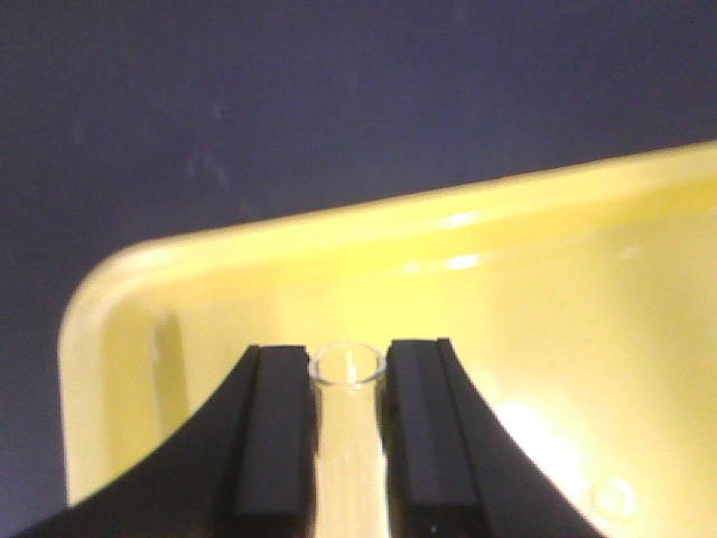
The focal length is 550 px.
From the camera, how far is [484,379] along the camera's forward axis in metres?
0.230

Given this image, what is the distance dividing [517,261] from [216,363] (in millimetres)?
133

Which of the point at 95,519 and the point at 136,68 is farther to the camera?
the point at 136,68

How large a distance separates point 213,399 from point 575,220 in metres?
0.182

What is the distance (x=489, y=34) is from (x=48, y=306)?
23.4cm

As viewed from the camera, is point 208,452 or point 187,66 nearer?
point 208,452

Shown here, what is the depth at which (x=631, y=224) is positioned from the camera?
0.791 ft

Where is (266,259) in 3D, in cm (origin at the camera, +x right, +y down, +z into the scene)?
(-3.1, 0.5, 20.9)

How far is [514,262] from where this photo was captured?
0.782 ft

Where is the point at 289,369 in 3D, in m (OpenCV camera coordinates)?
(-0.012, 0.025, 0.112)

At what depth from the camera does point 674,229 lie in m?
0.245

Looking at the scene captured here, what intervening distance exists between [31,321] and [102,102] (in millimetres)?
101

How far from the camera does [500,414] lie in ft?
0.742

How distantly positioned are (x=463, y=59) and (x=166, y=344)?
7.33 inches

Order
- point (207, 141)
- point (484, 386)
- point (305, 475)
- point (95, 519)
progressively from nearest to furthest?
point (95, 519) < point (305, 475) < point (484, 386) < point (207, 141)

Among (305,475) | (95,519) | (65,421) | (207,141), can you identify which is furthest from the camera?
(207,141)

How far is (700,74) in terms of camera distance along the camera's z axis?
268 millimetres

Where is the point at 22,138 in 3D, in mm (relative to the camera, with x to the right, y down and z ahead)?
(-144, -48, 247)

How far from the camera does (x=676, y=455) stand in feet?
0.745

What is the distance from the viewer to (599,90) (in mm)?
263

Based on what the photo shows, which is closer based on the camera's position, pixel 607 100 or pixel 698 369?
pixel 698 369

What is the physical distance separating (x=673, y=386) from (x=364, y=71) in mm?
193

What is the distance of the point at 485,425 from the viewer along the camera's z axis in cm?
8.6
